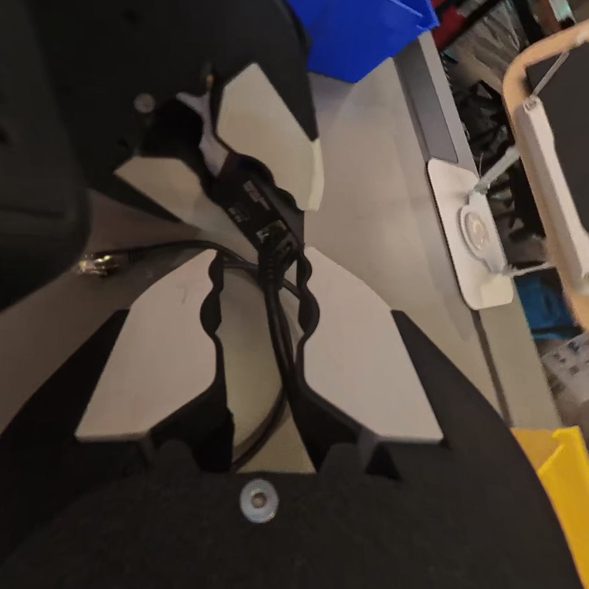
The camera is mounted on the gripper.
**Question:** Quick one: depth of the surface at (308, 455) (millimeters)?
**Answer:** Roughly 246 mm from the viewpoint.

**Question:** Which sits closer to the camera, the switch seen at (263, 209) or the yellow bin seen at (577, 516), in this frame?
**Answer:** Should be the switch.

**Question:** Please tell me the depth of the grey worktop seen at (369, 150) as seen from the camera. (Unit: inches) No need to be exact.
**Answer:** I'd estimate 16 in.

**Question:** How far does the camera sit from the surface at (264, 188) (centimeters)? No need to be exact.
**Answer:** Roughly 14 cm.

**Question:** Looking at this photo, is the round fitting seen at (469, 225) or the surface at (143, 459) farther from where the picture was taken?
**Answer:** My answer is the round fitting seen at (469, 225).

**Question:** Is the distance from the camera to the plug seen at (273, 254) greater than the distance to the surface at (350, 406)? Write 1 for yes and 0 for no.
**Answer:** 1

